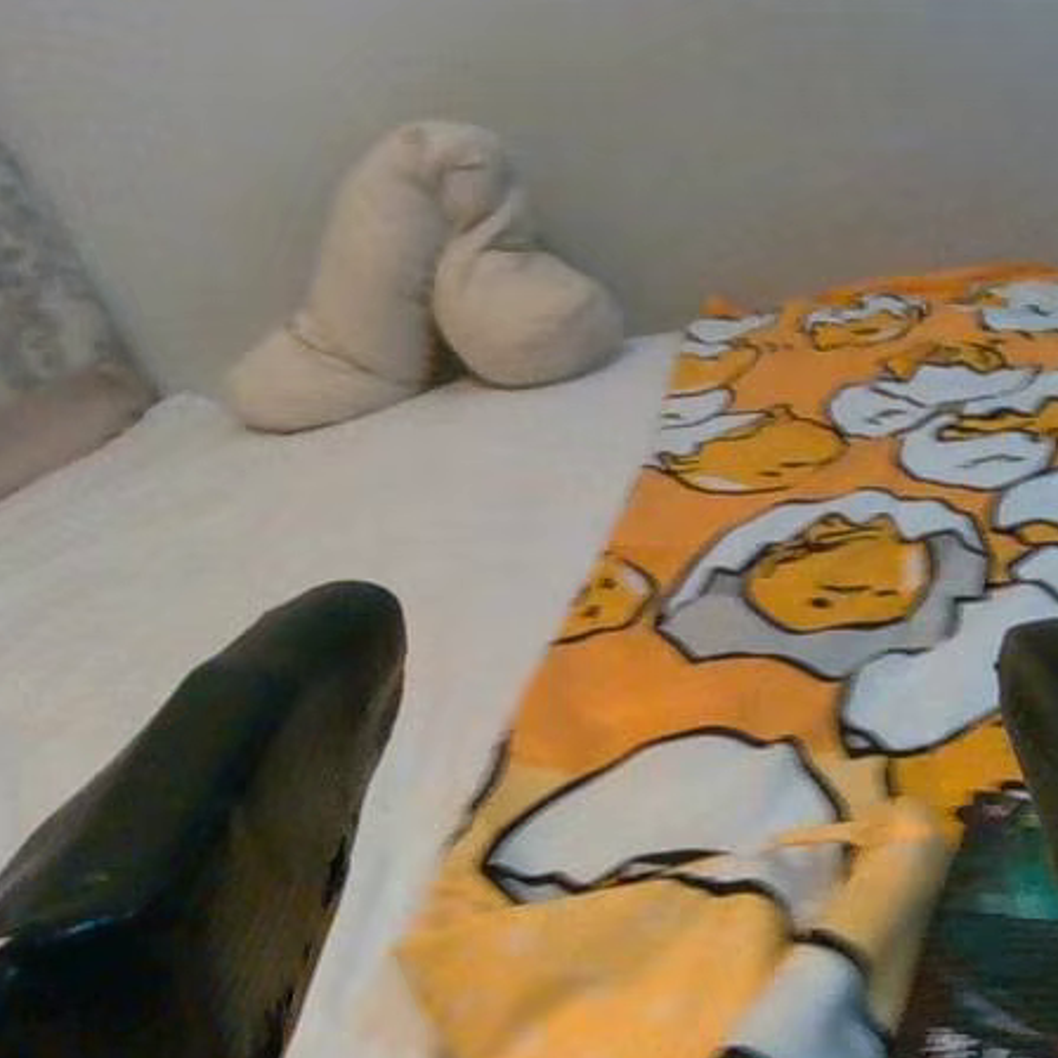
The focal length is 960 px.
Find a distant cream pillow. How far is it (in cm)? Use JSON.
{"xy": [423, 268], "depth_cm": 106.1}
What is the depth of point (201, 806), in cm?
6.3
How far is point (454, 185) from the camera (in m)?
1.029
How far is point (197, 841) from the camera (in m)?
0.061
